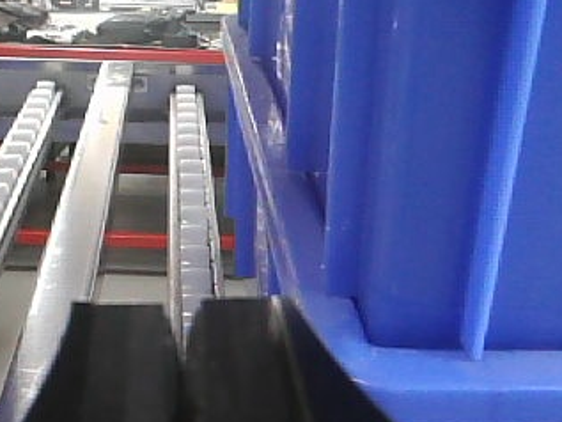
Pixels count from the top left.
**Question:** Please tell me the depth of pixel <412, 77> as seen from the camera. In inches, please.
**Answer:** 9.2 inches

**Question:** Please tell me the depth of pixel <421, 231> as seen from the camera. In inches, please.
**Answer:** 10.0 inches

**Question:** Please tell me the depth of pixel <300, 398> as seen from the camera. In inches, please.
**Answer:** 3.6 inches

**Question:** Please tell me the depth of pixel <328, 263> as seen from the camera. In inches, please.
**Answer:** 11.0 inches

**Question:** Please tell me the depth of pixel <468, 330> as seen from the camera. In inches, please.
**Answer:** 10.3 inches

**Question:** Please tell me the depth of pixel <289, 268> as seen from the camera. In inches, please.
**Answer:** 12.1 inches

